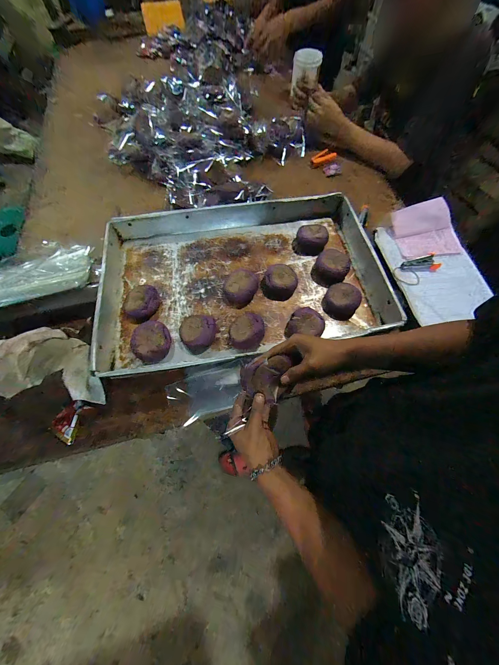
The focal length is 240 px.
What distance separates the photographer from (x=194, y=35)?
1080 mm

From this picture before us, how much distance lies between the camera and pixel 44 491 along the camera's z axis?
1.108 meters

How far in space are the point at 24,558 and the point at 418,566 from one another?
5.292 ft

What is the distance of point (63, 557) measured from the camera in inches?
41.48

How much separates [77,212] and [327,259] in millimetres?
779

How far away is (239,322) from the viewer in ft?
1.669

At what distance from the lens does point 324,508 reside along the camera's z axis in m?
0.327

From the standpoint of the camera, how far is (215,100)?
2.885ft

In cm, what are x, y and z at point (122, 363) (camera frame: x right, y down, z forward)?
(-26.7, 6.4, 49.5)

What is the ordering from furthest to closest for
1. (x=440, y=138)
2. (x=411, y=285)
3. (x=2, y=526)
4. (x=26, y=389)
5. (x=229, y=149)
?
(x=440, y=138) > (x=2, y=526) > (x=229, y=149) > (x=411, y=285) > (x=26, y=389)

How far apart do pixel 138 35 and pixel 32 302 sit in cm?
143.5

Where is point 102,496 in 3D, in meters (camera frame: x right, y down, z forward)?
(-0.695, 0.773, 1.111)

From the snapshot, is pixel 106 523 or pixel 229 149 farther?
pixel 106 523

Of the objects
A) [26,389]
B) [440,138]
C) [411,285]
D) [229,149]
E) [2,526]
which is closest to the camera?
[26,389]

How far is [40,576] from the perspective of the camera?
3.295ft

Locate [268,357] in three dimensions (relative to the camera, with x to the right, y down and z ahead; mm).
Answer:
(30, 40, 381)

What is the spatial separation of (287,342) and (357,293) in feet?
0.836

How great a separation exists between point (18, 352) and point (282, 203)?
0.693m

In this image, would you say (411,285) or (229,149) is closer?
(411,285)

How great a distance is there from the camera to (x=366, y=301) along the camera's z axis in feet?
1.872

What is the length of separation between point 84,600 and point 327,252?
1630 millimetres

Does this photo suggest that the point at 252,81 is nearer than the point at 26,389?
No

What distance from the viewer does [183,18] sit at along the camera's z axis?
4.023 feet
